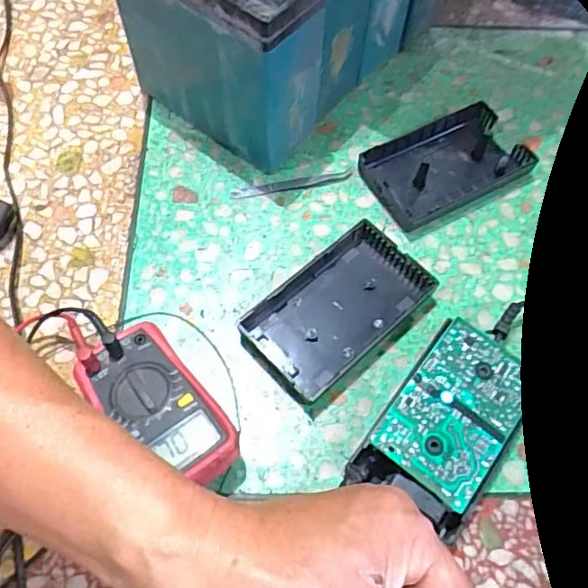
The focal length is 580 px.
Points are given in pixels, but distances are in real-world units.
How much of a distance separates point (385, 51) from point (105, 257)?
1.196 feet

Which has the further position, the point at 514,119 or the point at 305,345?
the point at 514,119

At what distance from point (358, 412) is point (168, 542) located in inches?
11.22

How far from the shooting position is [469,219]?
21.40 inches

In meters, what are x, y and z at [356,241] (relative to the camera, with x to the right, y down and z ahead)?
(0.056, -0.047, 0.511)

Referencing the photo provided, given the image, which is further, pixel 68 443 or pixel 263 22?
pixel 263 22

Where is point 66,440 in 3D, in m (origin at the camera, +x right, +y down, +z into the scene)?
(-0.076, 0.049, 0.192)

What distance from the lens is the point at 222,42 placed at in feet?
1.496

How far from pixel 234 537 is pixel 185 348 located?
291 mm

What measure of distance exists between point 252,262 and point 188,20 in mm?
202

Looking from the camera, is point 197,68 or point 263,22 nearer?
point 263,22

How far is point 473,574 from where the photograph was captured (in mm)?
401

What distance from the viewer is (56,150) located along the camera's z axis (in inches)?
21.89

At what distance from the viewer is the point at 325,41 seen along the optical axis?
49.7 centimetres

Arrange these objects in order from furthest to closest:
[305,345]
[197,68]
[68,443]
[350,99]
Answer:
[350,99] > [197,68] > [305,345] > [68,443]

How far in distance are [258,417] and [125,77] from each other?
15.43 inches

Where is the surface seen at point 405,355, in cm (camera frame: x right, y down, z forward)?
(9.2, 5.1, 47.5)

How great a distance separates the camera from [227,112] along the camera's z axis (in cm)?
53.0

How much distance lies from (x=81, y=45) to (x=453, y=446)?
55.3 cm

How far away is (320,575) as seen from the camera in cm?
18.7

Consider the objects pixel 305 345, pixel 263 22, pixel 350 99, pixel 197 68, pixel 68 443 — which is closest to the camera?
pixel 68 443

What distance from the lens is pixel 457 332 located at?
44.0cm

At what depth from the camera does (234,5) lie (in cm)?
41.8
